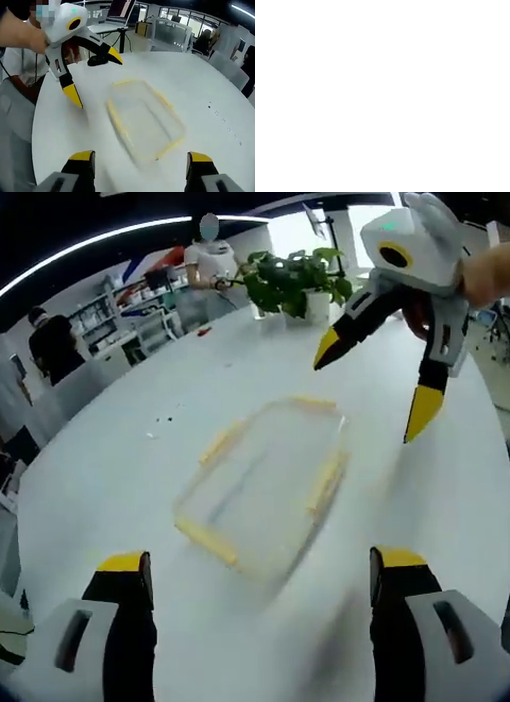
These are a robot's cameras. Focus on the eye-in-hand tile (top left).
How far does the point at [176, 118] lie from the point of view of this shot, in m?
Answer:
I'd say 0.259 m.
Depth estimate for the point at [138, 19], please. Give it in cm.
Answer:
About 398.8 cm from the camera.
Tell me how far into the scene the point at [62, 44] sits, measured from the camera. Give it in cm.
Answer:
About 15.4 cm from the camera.
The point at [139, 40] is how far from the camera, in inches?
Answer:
Roughly 126.1 in.
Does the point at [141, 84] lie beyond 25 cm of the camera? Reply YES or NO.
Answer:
YES
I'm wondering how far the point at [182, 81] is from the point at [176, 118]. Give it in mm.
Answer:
My estimate is 206 mm.
